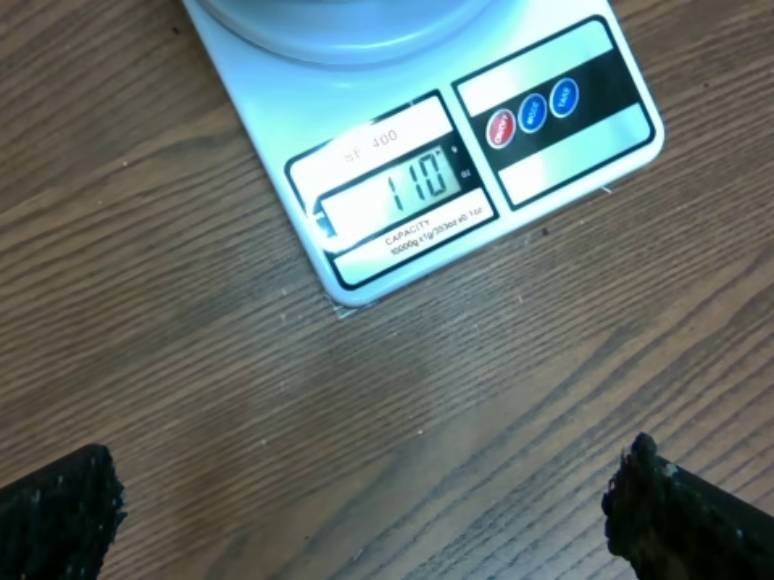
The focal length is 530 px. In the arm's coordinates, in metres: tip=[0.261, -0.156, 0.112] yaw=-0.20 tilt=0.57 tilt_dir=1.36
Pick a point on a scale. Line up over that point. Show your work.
Scale: pixel (444, 113)
Where the gripper would land: (369, 407)
Error right in the picture ≈ 0.028 m
Error up in the picture ≈ 0.116 m
Picture right, in the arm's axes = (cos(yaw), sin(yaw)) = (cos(-0.20), sin(-0.20)) = (0.980, -0.199)
Picture up, in the arm's axes = (-sin(yaw), cos(yaw)) = (0.199, 0.980)
Move = error right × picture right + error up × picture up = 0.028 × (0.980, -0.199) + 0.116 × (0.199, 0.980) = (0.051, 0.108) m
Goal = tip + move = (0.261, -0.156) + (0.051, 0.108) = (0.312, -0.048) m
Distance to move = √(0.051² + 0.108²) = 0.119 m
Lined up to begin with (within 0.02 m)? 0.119 ≥ 0.02, so no
